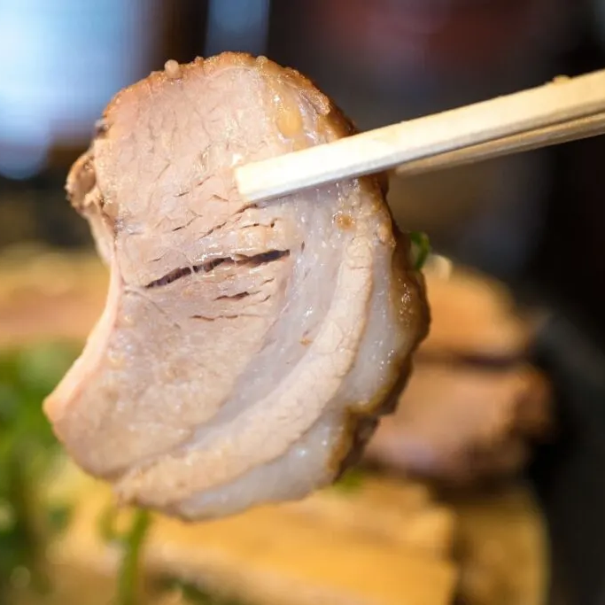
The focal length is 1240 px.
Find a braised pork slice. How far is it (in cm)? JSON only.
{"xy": [230, 297], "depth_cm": 20.3}
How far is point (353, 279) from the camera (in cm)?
19.9
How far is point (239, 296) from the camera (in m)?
0.203
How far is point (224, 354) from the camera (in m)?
0.206
